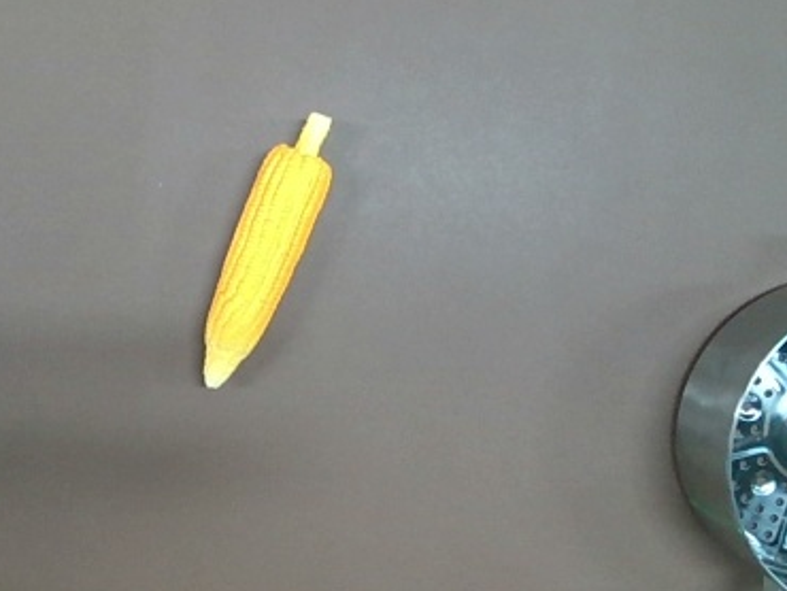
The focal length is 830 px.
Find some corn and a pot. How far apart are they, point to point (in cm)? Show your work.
Corn: pixel (269, 256), depth ≈ 58.0 cm
Pot: pixel (728, 409), depth ≈ 56.8 cm
Difference across the image ≈ 33.6 cm
Depth difference = 58.0 - 56.8 = 1.2 cm
Distance = √(difference across the image² + depth difference²) = √(33.6² + 1.2²) = 33.6 cm
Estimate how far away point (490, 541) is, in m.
0.643
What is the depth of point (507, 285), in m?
0.620
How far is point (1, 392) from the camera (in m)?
0.630
